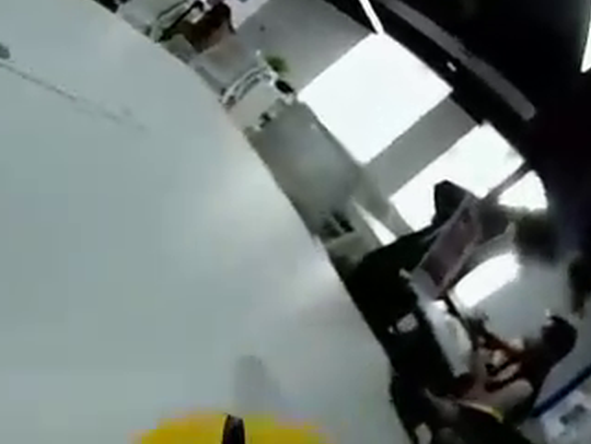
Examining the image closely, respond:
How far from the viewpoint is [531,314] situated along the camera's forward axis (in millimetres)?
3449

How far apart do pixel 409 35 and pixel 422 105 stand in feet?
3.255

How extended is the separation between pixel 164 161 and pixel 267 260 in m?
0.198

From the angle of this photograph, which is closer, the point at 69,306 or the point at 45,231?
the point at 69,306

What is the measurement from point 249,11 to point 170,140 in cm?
615.2

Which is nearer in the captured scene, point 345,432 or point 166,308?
point 166,308

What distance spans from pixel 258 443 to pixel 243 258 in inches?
16.33

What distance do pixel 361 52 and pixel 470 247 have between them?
15.607ft

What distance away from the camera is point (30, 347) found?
6.72 inches

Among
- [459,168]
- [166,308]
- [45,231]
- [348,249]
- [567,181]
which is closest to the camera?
[45,231]

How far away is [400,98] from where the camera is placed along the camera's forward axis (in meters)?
4.763

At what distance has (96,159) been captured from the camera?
13.89 inches

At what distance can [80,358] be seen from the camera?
0.196 m

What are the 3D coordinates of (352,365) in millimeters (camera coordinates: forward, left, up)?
(551, -90, -212)

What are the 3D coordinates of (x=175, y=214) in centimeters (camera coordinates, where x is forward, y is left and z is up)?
(41.9, 13.2, 0.8)

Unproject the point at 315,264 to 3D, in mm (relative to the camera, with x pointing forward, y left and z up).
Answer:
(739, -39, -80)

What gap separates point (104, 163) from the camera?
0.361 metres

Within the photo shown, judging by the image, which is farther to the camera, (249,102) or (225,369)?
(249,102)

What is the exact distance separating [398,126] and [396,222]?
50.65 inches

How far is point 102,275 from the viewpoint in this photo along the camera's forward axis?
0.854 ft

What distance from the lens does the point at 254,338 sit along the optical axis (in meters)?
0.383

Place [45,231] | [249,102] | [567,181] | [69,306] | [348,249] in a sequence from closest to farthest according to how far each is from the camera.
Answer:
[69,306] → [45,231] → [567,181] → [348,249] → [249,102]

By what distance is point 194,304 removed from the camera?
0.336m
